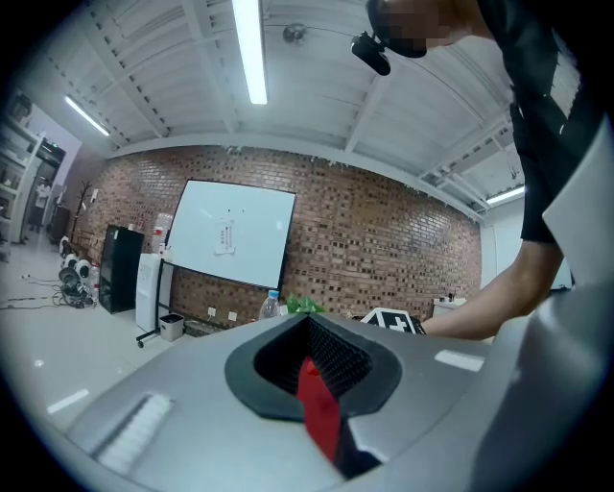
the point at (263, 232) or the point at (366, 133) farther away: point at (366, 133)
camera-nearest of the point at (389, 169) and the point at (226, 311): point at (226, 311)
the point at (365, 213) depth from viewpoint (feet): 6
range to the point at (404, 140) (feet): 5
